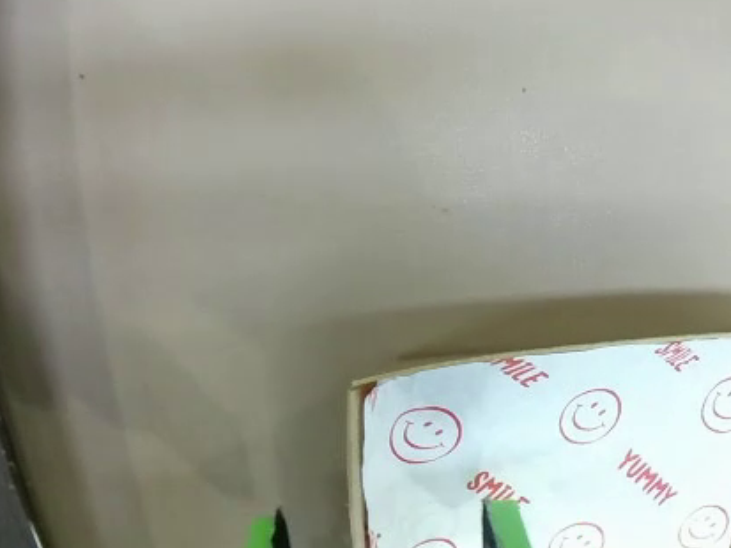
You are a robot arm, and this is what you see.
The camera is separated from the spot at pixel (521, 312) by 0.160 meters.
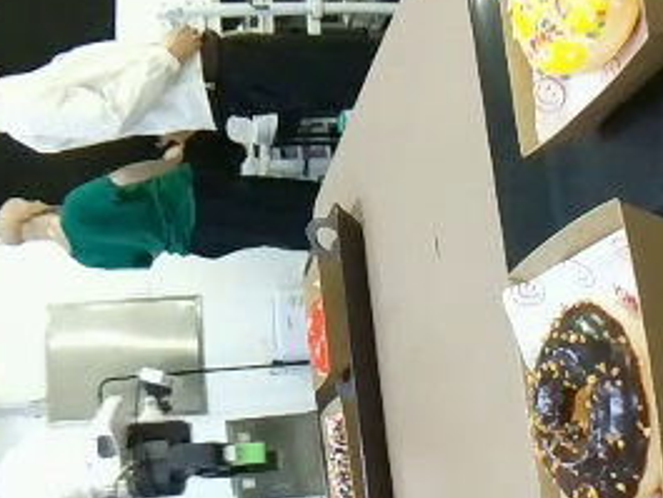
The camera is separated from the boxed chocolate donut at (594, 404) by 0.354 meters.
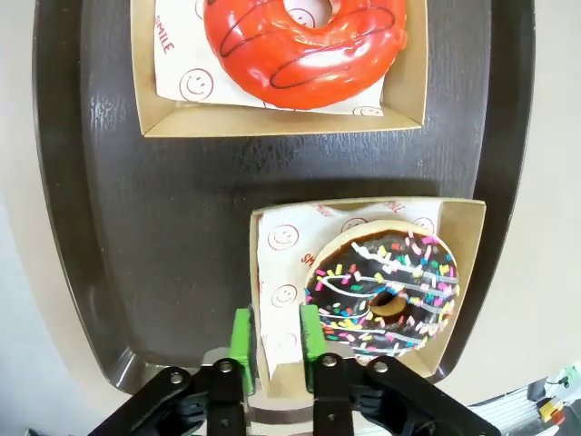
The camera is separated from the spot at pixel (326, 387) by 0.088 meters.
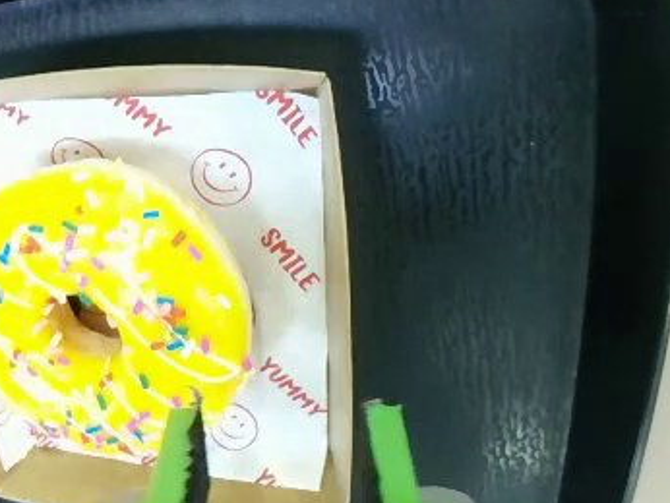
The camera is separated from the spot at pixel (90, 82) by 0.175 meters.
